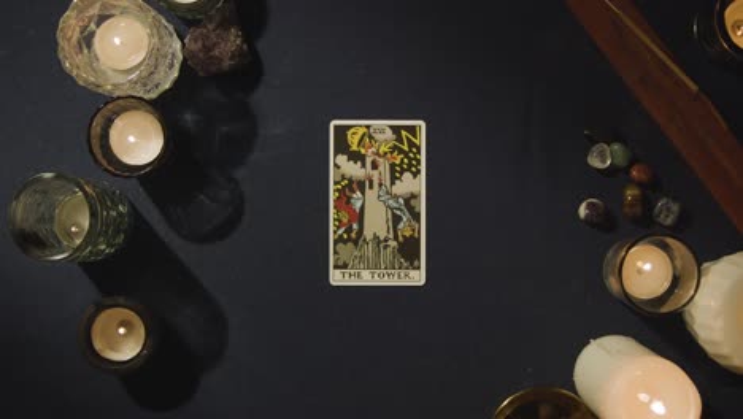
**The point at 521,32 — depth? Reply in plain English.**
Depth: 726 mm.

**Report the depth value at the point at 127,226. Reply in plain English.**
Roughly 717 mm.

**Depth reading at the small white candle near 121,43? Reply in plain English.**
About 702 mm.

